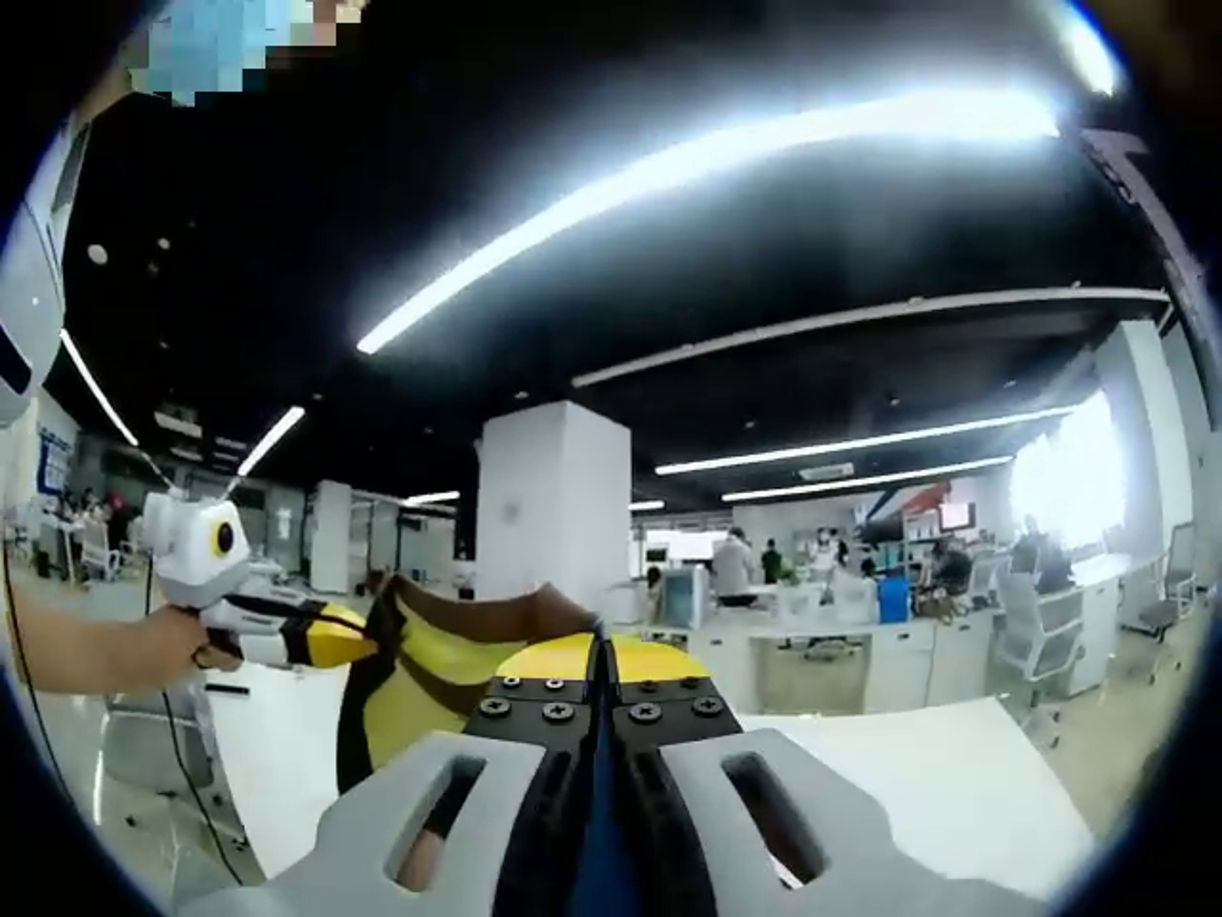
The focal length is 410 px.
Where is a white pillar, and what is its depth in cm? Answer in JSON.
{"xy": [554, 520], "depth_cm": 315.6}
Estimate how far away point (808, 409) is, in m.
3.802
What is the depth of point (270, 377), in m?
3.040
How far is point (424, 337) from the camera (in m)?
2.815
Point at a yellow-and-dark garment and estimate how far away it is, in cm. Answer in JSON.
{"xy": [422, 686], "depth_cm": 17.2}
